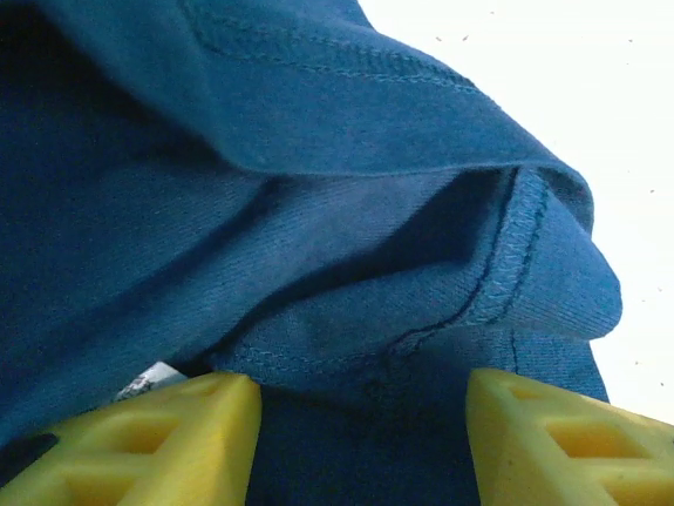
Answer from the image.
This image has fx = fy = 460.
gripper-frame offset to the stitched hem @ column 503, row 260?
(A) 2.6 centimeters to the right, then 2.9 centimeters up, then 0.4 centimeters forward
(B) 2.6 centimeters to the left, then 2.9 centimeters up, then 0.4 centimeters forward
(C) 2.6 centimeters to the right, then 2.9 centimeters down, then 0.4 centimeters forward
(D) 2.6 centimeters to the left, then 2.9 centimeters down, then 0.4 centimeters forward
(A) 2.6 centimeters to the right, then 2.9 centimeters up, then 0.4 centimeters forward
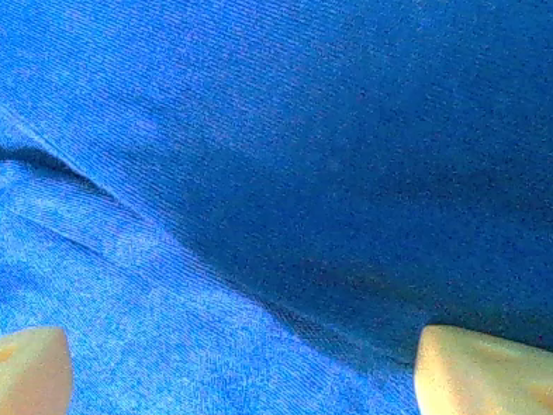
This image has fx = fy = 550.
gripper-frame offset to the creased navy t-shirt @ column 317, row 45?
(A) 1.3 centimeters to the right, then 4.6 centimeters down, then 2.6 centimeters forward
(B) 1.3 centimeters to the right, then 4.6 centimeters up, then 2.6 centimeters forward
(B) 1.3 centimeters to the right, then 4.6 centimeters up, then 2.6 centimeters forward
